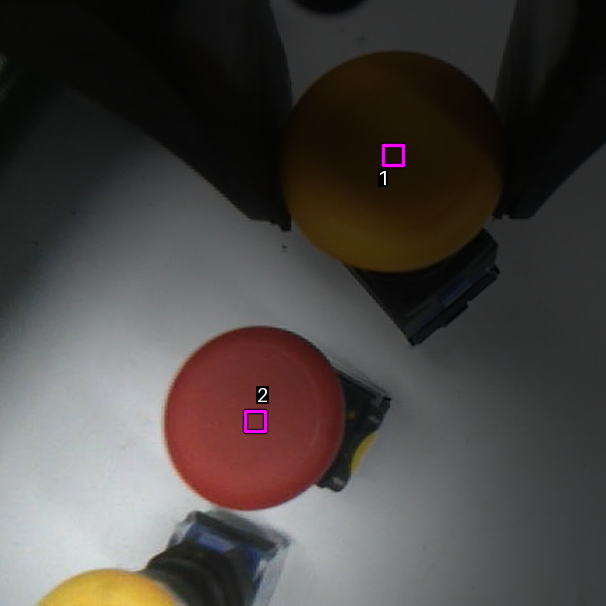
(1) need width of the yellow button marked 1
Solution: The width across the yellow button marked 1 works out to 3.9 cm.
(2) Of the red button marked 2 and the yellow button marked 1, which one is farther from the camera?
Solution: Seen from the camera, of the yellow button marked 1 and the red button marked 2 the further one is the red button.
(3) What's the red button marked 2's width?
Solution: The width of the red button marked 2 is 3.8 cm.
